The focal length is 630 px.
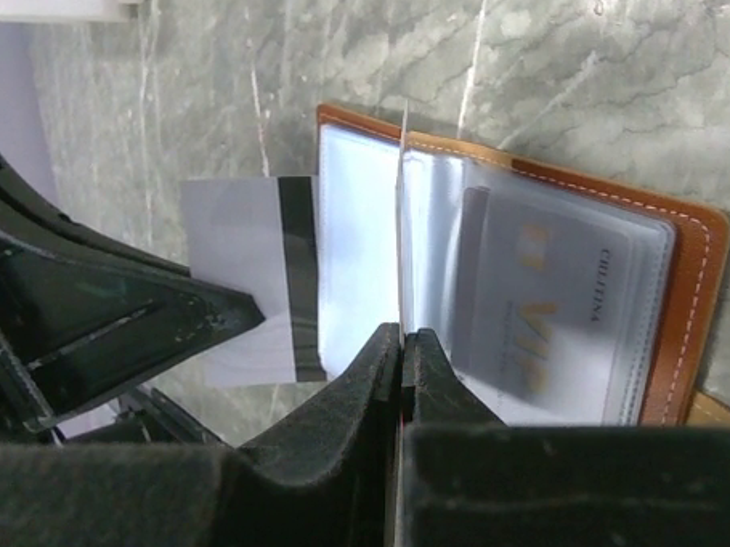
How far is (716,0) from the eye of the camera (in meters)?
0.115

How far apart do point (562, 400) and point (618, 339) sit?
0.027m

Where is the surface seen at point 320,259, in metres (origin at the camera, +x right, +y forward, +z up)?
(-0.016, 0.238, 0.005)

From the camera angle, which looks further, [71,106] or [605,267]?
[71,106]

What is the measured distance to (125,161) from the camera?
467 millimetres

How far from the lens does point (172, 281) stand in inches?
9.56

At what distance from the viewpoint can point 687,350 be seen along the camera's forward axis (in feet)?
0.432

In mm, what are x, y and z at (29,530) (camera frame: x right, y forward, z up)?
(-17, 34, -13)

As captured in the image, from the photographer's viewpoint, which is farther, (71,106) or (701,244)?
(71,106)

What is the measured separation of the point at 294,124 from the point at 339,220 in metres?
0.058

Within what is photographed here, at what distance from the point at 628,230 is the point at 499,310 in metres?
0.049

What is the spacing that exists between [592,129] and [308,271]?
128 mm

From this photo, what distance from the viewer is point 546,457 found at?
33 millimetres

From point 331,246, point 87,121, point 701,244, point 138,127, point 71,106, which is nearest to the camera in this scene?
point 701,244

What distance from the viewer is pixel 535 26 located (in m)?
0.152

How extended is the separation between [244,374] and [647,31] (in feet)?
0.650

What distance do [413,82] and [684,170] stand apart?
0.306 feet

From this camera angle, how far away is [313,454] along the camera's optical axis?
7.7cm

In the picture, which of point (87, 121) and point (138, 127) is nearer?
point (138, 127)

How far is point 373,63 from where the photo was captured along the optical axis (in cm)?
20.9

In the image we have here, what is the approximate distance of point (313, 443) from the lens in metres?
0.082

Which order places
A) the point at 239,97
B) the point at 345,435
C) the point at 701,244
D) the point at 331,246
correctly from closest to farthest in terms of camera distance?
the point at 345,435 → the point at 701,244 → the point at 331,246 → the point at 239,97

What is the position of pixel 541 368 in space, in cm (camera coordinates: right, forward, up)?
(4.8, 16.7, -2.6)
